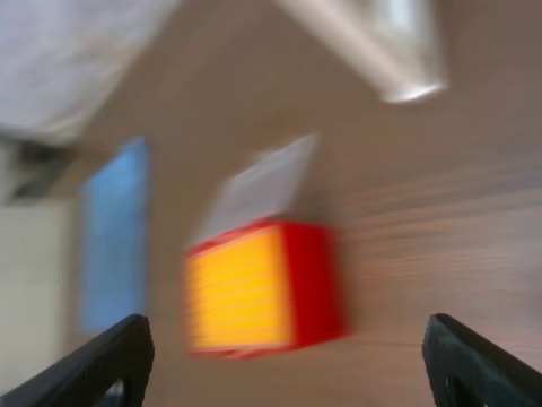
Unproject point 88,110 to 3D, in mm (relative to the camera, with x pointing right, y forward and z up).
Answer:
(-414, 857, 212)

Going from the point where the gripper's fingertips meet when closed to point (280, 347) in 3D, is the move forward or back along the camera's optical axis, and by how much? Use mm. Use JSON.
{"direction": "forward", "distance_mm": 137}

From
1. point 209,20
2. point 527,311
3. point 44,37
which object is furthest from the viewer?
point 44,37

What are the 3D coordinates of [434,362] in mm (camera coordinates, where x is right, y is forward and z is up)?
(41, 90, -40)

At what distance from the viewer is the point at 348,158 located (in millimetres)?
282

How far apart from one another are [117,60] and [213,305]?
584 mm

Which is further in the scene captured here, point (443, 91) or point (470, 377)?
point (443, 91)

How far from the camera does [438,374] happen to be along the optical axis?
87 millimetres

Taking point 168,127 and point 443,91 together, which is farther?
point 168,127

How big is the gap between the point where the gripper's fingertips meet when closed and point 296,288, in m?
0.153

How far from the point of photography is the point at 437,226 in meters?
0.223

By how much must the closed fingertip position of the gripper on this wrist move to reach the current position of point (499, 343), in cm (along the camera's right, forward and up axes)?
(11.7, 9.1, -4.3)

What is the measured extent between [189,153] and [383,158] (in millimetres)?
290

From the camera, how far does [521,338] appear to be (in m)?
0.182

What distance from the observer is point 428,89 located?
230mm

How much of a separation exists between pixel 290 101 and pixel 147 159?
0.325m

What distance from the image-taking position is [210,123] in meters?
0.448

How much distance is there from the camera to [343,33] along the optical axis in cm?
19.7

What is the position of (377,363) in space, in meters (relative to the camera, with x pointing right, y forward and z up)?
(0.071, 0.243, -0.107)

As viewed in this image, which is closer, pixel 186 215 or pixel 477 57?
pixel 477 57

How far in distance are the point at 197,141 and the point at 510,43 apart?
35.0cm

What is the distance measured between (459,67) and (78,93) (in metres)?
0.784

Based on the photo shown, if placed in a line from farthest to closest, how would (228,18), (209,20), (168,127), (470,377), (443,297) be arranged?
(168,127) → (209,20) → (228,18) → (443,297) → (470,377)

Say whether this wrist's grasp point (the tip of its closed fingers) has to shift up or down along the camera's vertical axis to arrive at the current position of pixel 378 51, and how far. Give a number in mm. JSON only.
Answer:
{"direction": "up", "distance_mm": 118}

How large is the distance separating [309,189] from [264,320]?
0.379 ft

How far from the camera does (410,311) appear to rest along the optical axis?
23.0 centimetres

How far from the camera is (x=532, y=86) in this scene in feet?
0.627
